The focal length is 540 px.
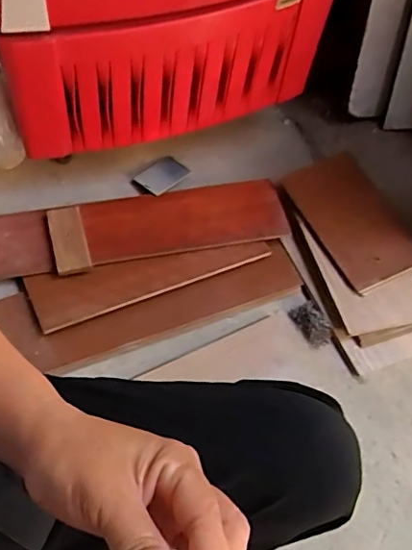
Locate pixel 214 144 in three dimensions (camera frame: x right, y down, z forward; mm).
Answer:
(15, -273, 1214)

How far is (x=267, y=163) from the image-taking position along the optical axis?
3.952 ft

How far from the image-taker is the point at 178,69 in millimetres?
940

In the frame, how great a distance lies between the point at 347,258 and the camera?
104.5 centimetres

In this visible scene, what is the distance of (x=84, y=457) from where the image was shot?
0.247 meters

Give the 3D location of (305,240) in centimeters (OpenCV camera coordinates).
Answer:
(18.7, -6.0, 106.4)

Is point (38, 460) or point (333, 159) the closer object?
point (38, 460)

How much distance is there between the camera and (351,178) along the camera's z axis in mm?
1155

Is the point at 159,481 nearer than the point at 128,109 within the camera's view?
Yes

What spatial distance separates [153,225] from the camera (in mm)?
1051

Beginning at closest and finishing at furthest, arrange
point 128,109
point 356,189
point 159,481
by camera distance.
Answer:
point 159,481 < point 128,109 < point 356,189

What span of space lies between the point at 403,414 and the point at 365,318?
180 mm

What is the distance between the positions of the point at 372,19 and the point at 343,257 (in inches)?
18.64

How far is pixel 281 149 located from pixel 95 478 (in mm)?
1077

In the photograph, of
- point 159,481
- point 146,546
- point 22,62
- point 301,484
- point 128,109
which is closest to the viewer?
point 146,546

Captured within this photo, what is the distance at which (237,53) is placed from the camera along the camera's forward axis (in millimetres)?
967

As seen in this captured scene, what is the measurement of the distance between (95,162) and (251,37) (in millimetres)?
376

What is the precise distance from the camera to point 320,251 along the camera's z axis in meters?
1.054

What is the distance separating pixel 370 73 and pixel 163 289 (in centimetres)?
62.7

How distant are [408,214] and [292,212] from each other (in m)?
0.220

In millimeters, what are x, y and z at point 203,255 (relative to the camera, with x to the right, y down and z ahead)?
(-7, -34, 1031)

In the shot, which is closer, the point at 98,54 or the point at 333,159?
the point at 98,54

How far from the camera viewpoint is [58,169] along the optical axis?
1107 mm
